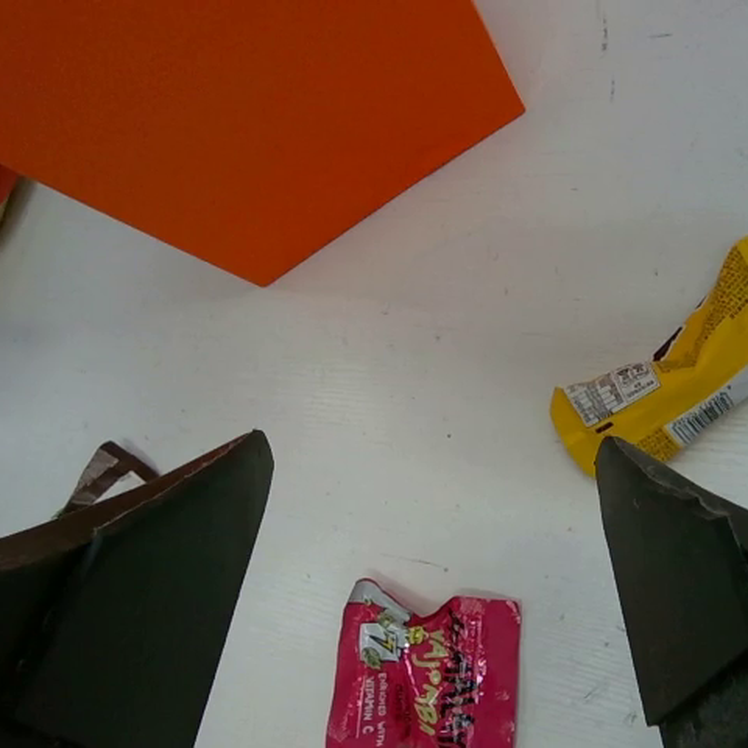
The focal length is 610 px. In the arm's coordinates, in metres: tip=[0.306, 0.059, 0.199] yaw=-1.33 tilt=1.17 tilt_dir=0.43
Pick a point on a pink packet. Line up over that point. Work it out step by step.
Pink packet: pixel (429, 681)
Spot straight below the gripper: (583, 495)
Offset right in the image ~ -0.080 m
Offset up in the image ~ -0.094 m
Image right, in the arm's axes = (cos(yaw), sin(yaw)) = (cos(-1.33), sin(-1.33)) = (0.238, -0.971)
Image up, in the arm's axes = (-sin(yaw), cos(yaw)) = (0.971, 0.238)
Move = offset right * image right + offset up * image up = -0.080 * (0.238, -0.971) + (-0.094) * (0.971, 0.238) = (-0.110, 0.055) m
Target = tip + move = (0.306, 0.059) + (-0.110, 0.055) = (0.196, 0.114) m
Length of the move = sqrt((-0.110)**2 + 0.055**2) = 0.123 m
Lined up before the move (within 0.02 m)? 0.123 >= 0.02, so no
